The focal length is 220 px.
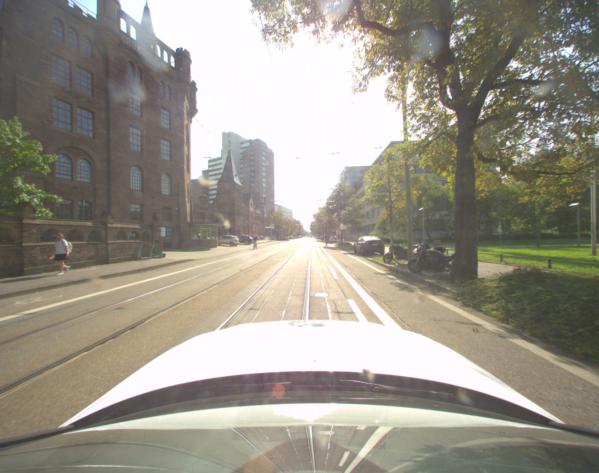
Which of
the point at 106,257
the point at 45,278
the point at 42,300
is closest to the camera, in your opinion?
the point at 42,300

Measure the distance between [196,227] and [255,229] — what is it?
3339 centimetres

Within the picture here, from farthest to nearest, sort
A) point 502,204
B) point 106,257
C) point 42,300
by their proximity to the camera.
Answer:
point 502,204
point 106,257
point 42,300

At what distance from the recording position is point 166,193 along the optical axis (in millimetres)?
25170

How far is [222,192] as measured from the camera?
45.2m

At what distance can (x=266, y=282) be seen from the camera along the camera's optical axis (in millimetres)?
7540

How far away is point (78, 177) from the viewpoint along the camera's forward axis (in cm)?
1875

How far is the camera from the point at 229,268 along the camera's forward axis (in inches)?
431

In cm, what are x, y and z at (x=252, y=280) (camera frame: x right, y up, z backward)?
(-175, -153, -759)

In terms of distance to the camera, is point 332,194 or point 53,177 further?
point 332,194

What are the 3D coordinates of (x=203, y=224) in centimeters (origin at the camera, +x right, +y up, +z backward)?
(-1256, 130, -2807)

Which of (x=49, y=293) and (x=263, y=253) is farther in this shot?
(x=263, y=253)

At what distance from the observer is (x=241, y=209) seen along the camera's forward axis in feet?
158

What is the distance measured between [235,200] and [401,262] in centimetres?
3888

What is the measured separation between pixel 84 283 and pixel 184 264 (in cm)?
544

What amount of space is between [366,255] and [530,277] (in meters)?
13.5

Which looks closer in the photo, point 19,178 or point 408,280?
point 408,280

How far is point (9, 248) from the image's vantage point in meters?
8.28

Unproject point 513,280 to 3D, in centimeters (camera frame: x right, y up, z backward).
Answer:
(438, -94, -468)

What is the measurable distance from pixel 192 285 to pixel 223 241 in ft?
93.7

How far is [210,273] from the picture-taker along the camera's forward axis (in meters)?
9.52

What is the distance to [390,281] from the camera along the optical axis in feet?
24.7

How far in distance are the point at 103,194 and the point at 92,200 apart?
919mm
